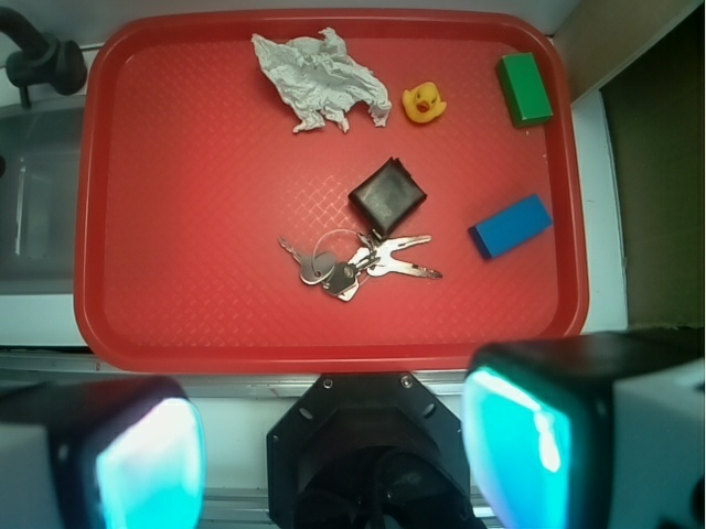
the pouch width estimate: 48 millimeters
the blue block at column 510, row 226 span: 64 millimeters
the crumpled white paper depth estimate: 294 millimeters
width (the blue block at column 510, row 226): 30 millimeters
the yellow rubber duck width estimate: 31 millimeters
